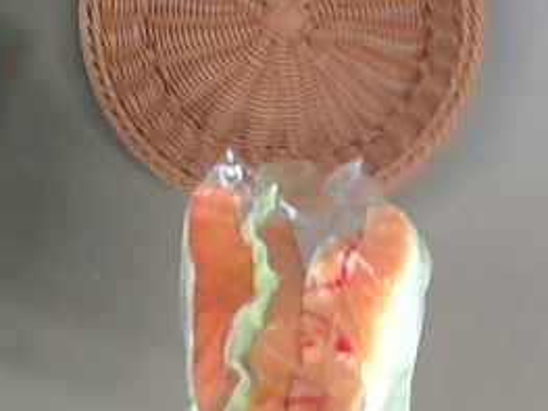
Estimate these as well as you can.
Input: How far does the sandwich near (290, 401) lie from the point of view of this shot? (Unit: millimetres)
Output: 142 mm
Input: What's the camera depth reading for pixel (157, 44)? (Unit: millimetres)
Output: 633 mm
Input: depth of pixel (313, 142)
(Unit: millimetres)
Output: 639 mm
Input: Which is nearest the camera out of pixel (107, 339) and pixel (115, 101)?
Output: pixel (115, 101)
Input: depth from camera for the basket near (282, 1)
(Unit: millimetres)
Output: 614 mm
Input: is pixel (126, 113) further away than 400 mm from cam
Write 1 for yes and 0 for no.
Output: 1
Input: What's the z-distance of pixel (48, 266) from the camera? (Unit: millimetres)
Output: 705 mm
